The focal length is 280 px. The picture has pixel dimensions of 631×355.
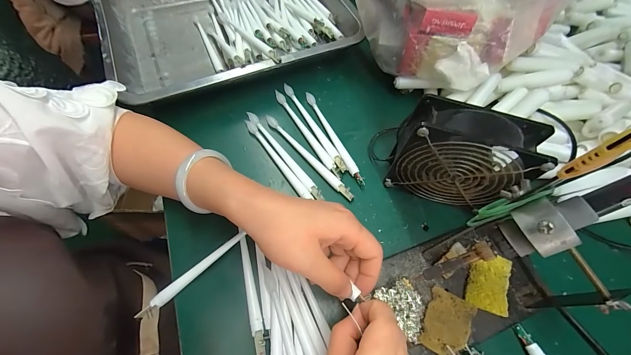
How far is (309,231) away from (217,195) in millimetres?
81

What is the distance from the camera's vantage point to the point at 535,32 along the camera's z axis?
0.321 meters

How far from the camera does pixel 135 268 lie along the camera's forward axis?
36.5 centimetres

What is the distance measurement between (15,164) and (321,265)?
239 millimetres

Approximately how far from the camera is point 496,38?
299 millimetres

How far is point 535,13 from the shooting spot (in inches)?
11.73

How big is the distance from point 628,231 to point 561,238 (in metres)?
0.282

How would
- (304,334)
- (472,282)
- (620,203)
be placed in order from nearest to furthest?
(620,203)
(304,334)
(472,282)

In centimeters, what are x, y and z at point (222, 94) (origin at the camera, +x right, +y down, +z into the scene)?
(-12.8, -11.3, 37.9)

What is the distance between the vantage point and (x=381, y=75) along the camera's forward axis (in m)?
0.411

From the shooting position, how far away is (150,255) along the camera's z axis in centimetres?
39.5

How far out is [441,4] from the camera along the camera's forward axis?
293 millimetres

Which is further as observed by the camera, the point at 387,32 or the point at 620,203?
the point at 387,32

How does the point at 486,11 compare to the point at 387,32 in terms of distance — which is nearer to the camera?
the point at 486,11

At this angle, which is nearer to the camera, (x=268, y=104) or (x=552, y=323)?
(x=552, y=323)

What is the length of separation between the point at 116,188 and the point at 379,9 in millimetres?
383

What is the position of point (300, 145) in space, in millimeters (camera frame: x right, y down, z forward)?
(-19, -40, 350)

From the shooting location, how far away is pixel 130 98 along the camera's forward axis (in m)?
0.312

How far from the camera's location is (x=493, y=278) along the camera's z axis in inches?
10.93

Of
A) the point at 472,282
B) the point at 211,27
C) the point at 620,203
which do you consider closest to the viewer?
the point at 620,203

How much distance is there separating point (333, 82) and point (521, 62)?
9.43 inches

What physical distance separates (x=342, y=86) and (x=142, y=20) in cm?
32.1

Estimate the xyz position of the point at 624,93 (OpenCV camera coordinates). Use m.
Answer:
(0.387, -0.105, 0.346)
